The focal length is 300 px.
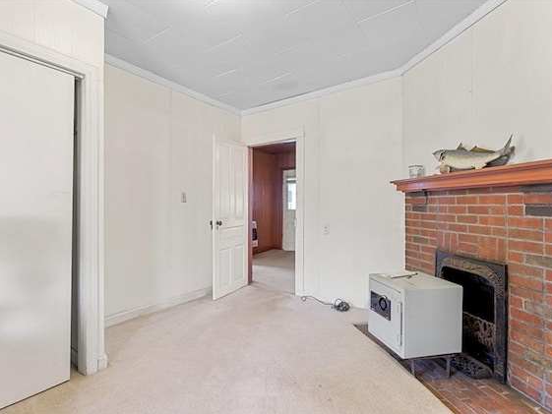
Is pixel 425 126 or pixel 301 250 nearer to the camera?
pixel 425 126

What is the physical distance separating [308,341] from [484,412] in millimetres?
1254

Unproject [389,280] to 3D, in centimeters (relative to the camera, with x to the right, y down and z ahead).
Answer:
(86, 56, 230)

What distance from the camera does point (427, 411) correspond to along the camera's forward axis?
174 centimetres

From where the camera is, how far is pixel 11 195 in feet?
5.49

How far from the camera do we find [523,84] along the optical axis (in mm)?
1971

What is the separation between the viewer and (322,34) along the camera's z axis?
253cm

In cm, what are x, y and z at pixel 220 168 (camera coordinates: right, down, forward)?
(-71, -49, 378)

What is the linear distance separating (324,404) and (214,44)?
2894mm

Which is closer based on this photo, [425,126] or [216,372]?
[216,372]

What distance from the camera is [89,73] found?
201 cm

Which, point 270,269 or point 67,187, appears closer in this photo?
point 67,187

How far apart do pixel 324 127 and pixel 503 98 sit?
6.21ft

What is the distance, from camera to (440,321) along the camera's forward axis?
2.13 meters

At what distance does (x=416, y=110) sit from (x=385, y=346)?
2.24 m

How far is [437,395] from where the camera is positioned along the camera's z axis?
189cm

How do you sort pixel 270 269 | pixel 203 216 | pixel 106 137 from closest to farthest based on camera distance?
pixel 106 137, pixel 203 216, pixel 270 269

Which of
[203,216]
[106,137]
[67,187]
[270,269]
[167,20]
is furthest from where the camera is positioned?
[270,269]

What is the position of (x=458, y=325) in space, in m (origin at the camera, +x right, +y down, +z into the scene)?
(1.29, 0.85, 2.17)

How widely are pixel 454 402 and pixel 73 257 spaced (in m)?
2.68

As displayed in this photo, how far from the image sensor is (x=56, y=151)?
73.7 inches

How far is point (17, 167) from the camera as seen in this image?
1697mm

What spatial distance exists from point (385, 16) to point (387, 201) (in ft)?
5.77
